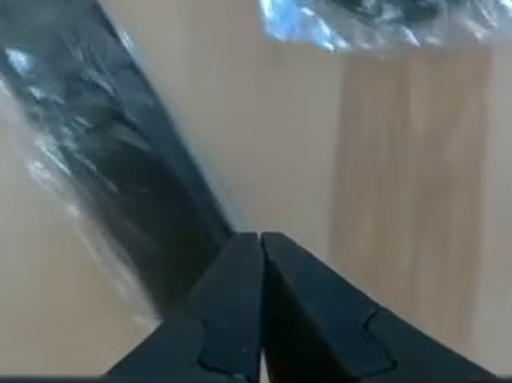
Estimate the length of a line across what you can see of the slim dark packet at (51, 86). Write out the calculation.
True span ≈ 3.6 cm
Opposite edges: (4, 120), (124, 36)
Span in pixels = √((124 − 4)² + (120 − 36)²) = 146 px
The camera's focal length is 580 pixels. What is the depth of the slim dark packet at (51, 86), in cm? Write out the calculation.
Depth = focal length × true span ÷ span in pixels = 580 × 3.6 ÷ 146 = 14.3 cm
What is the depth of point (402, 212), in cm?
15.9
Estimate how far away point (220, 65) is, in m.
0.152
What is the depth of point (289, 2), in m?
0.156
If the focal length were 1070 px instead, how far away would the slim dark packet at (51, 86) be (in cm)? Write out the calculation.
Depth = focal length × true span ÷ span in pixels = 1070 × 3.6 ÷ 146 = 26.4 cm
